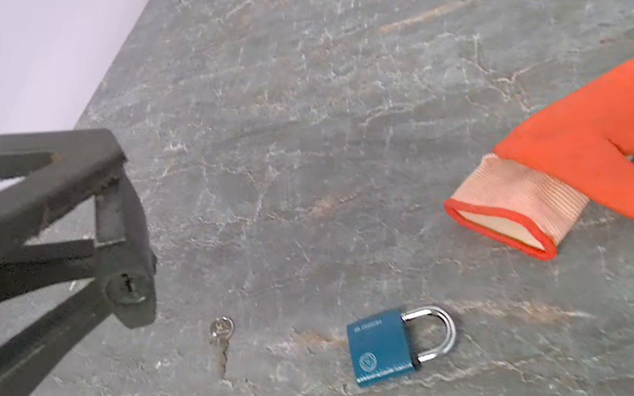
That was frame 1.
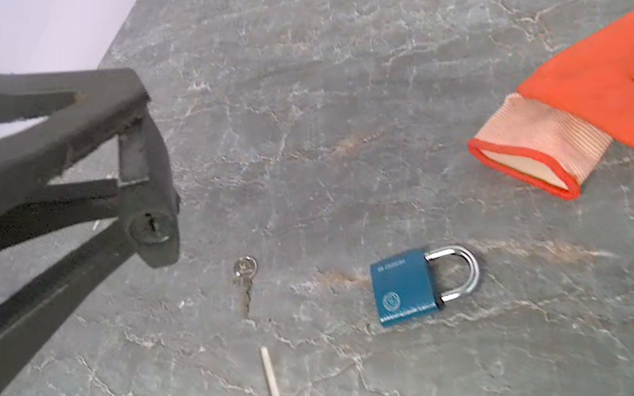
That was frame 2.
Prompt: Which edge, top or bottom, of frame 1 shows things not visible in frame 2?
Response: top

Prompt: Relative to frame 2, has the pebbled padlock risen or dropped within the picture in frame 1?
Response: dropped

